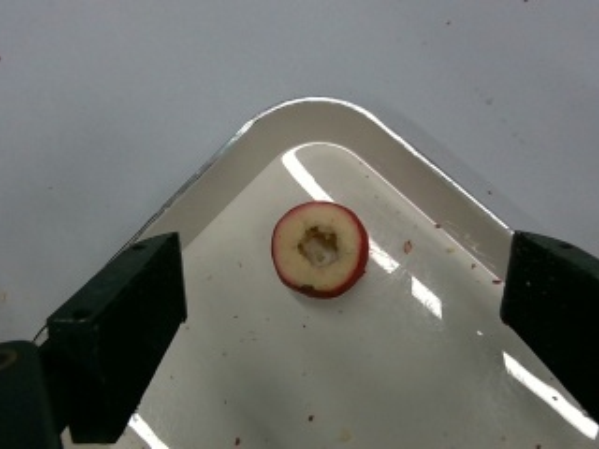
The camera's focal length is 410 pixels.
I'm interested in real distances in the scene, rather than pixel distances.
The direct distance between the spot at (98,231) and the spot at (167,257) works out to eight centimetres.
Along the optical axis, the spot at (281,42) is offset behind the spot at (526,320) by seven centimetres.
Measured from the camera, the spot at (397,115) is fourteen centimetres away.
Depth comparison of the spot at (98,231) and the spot at (403,163): the farther is the spot at (98,231).
In this photo, of the spot at (167,257) and the spot at (255,405), the one closer to the camera is the spot at (167,257).
